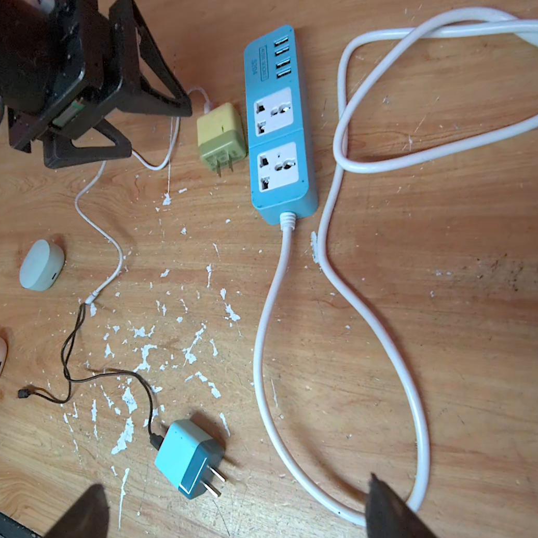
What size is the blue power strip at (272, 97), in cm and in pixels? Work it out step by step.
Physical span: about 16.2 cm
Edges: (265, 35), (286, 212)
Span in pixels = sqrt((286 - 265)^2 + (212 - 35)^2) = 178 px
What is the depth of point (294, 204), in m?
0.280
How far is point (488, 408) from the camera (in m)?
0.221
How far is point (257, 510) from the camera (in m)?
0.274
